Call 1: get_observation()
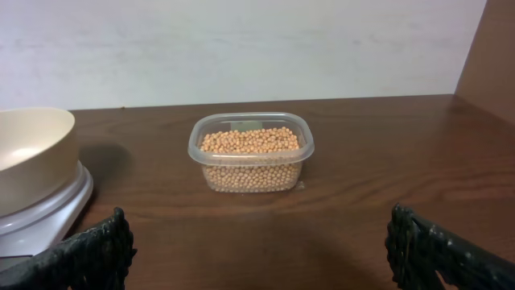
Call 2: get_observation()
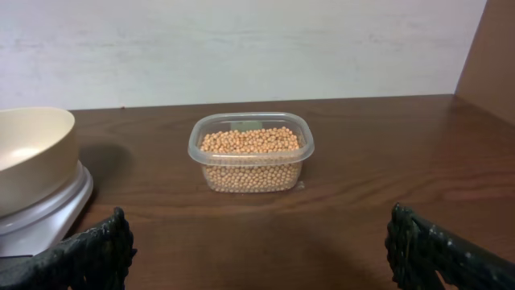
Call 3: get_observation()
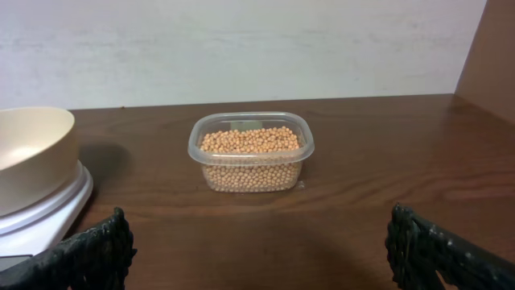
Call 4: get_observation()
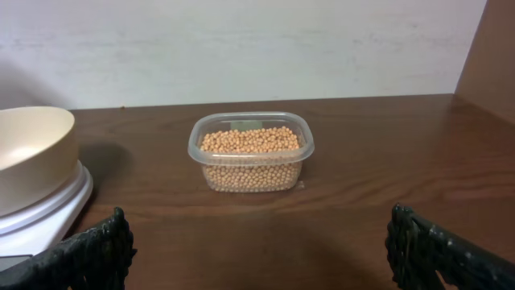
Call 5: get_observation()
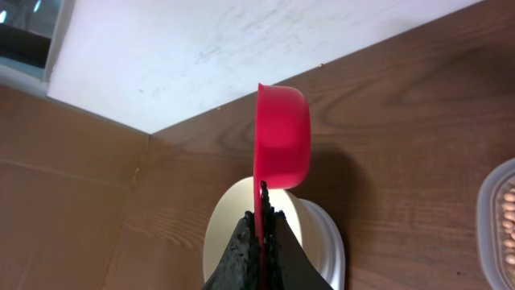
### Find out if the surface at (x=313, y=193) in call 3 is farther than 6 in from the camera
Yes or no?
Yes

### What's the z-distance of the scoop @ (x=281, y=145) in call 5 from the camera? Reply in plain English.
The camera's distance to the scoop @ (x=281, y=145) in call 5 comes out to 4.1 in.

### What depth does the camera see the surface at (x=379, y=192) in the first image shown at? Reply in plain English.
The depth of the surface at (x=379, y=192) in the first image shown is 13.7 in.

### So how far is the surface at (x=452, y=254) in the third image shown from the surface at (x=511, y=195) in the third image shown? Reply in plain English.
The Euclidean distance from the surface at (x=452, y=254) in the third image shown to the surface at (x=511, y=195) in the third image shown measures 15.7 in.

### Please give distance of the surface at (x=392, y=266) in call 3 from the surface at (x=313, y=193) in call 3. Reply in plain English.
Measured point to point, the surface at (x=392, y=266) in call 3 and the surface at (x=313, y=193) in call 3 are 10.2 in apart.

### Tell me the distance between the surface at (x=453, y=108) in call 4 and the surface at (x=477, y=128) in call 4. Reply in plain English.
Taking depth into account, the surface at (x=453, y=108) in call 4 and the surface at (x=477, y=128) in call 4 are 3.5 in apart.

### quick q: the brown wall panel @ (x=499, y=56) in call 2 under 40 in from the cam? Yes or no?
Yes

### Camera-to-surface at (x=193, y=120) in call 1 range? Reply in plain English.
The z-distance from the camera to the surface at (x=193, y=120) in call 1 is 21.0 in.

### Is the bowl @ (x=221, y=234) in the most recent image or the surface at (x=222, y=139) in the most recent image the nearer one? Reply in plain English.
Between the bowl @ (x=221, y=234) in the most recent image and the surface at (x=222, y=139) in the most recent image, the one that comes first in depth is the bowl @ (x=221, y=234) in the most recent image.

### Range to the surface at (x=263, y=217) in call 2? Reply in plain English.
The camera is separated from the surface at (x=263, y=217) in call 2 by 12.3 in.

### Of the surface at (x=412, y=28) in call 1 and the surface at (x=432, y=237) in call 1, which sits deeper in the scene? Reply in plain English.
Comparing the surface at (x=412, y=28) in call 1 with the surface at (x=432, y=237) in call 1, the object at greater depth is the surface at (x=412, y=28) in call 1.

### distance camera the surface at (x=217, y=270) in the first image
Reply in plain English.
The z-distance from the camera to the surface at (x=217, y=270) in the first image is 10.0 in.

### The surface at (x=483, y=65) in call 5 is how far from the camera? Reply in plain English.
The surface at (x=483, y=65) in call 5 sits 11.0 in from the camera.

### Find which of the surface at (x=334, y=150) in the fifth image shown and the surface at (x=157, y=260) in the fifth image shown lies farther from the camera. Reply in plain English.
Of the surface at (x=334, y=150) in the fifth image shown and the surface at (x=157, y=260) in the fifth image shown, the camera is farther from the surface at (x=157, y=260) in the fifth image shown.

